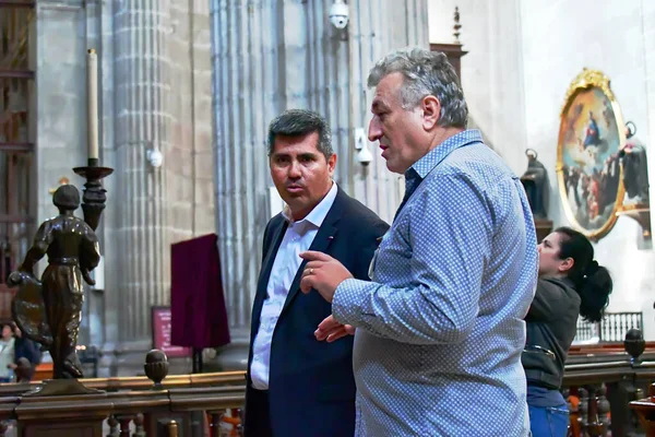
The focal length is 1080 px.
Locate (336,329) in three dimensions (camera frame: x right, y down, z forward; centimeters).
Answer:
(2, 28, 268)

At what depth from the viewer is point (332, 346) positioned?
3.24 meters

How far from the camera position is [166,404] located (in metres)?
5.21

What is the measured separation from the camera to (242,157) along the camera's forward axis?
8.09 metres

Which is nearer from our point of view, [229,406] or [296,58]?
[229,406]

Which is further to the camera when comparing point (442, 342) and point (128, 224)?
point (128, 224)

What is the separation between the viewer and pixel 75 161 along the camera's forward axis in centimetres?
1633

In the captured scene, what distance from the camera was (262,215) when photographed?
26.2 feet

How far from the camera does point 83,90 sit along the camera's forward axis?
16438 millimetres

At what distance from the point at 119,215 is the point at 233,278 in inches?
320

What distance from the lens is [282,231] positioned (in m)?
3.63

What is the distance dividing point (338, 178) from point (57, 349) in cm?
331

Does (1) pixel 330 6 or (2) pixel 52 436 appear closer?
(2) pixel 52 436

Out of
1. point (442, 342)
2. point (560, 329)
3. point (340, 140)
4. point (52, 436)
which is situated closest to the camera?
point (442, 342)

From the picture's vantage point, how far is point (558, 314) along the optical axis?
13.1ft

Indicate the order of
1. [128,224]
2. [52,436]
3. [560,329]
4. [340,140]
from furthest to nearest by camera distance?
[128,224]
[340,140]
[52,436]
[560,329]

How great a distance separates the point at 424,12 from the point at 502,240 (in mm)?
6222

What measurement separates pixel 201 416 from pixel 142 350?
32.7 feet

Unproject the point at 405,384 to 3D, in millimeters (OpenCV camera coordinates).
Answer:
(175, 370, 2408)

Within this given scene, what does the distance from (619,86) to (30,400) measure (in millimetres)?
17395

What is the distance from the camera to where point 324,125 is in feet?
11.6

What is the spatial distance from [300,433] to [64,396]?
2.00m

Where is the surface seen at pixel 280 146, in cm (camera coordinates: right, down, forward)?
(-15, -23, 350)
